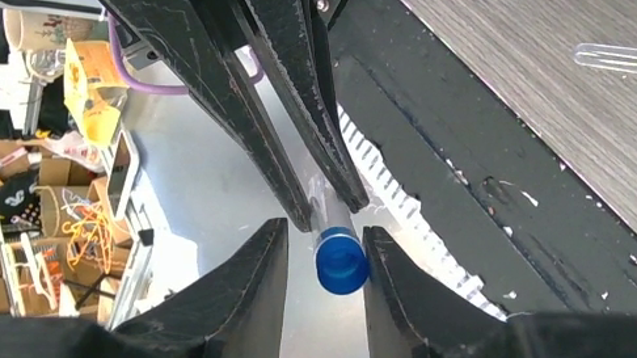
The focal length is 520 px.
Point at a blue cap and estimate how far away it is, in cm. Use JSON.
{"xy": [340, 256], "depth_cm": 12.6}
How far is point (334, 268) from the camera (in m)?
0.125
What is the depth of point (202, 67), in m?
0.143
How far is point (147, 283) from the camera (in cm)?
80.2
